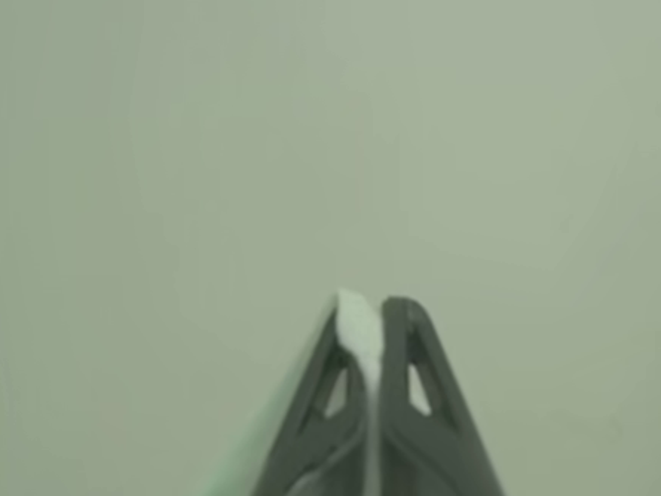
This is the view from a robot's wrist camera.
Under 20 centimeters from the camera, point <382, 66>?
Answer: no
Roughly how far is point <382, 66> from point <459, 132> in the actual scene? Use centimetres.
Answer: 7.4 centimeters
Camera distance of point <63, 352>? Use centimetres.
Answer: 47.4 centimeters
Quick one: depth of point <198, 337>? Use centimetres.
Answer: 49.7 centimeters
Kindly provide the distance between point <63, 352> and point <198, 337>. Use centimetres.
Answer: 8.8 centimeters
